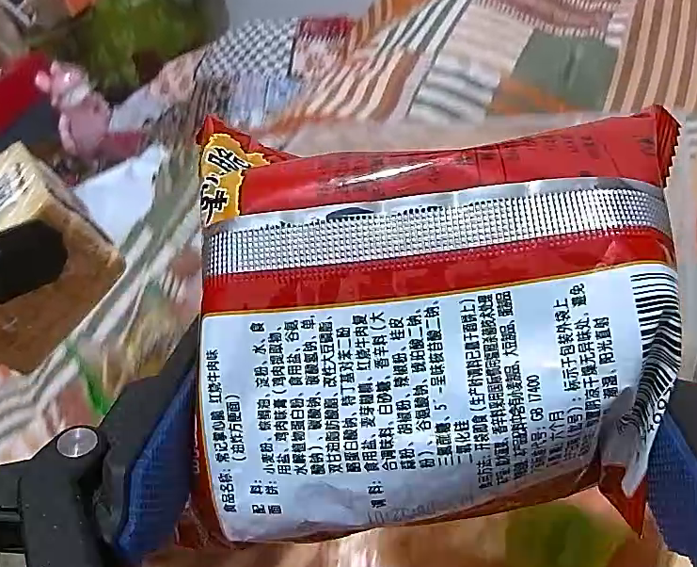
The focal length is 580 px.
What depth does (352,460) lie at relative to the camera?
0.302 feet

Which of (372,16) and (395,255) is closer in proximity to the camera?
(395,255)

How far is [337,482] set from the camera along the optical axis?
9.3 centimetres

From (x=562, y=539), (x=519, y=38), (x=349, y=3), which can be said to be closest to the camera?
(x=562, y=539)

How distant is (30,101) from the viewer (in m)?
1.08

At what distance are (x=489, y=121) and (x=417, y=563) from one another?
0.48 m

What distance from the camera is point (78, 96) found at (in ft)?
3.48

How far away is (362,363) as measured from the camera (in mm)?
94

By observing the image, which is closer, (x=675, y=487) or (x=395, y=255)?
(x=675, y=487)

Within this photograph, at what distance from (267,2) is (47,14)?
28.46 inches

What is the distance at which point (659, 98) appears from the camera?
20.92 inches

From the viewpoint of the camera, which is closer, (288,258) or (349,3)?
(288,258)

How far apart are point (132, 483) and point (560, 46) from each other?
2.152ft

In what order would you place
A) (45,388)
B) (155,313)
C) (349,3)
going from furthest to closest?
(349,3), (45,388), (155,313)

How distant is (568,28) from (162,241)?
1.687 ft

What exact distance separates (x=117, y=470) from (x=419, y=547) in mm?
164

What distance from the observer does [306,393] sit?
0.10 metres

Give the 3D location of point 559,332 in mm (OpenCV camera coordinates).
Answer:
(34, 9, 90)

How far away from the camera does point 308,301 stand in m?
0.10

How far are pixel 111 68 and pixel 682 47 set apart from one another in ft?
4.92

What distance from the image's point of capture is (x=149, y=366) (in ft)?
1.07

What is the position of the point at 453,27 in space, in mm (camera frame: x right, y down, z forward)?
(120, -294, 620)

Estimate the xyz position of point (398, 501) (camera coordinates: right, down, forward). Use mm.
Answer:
(8, 37, 93)
